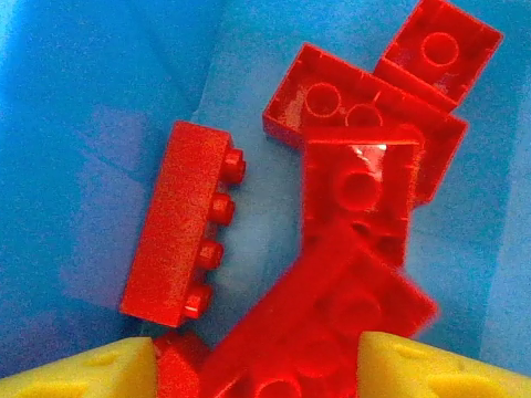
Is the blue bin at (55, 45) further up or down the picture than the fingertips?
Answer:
up
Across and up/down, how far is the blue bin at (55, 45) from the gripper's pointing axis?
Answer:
left by 36 millimetres, up by 63 millimetres
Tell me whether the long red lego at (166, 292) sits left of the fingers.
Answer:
yes
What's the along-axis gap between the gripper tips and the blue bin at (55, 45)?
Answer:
11 millimetres
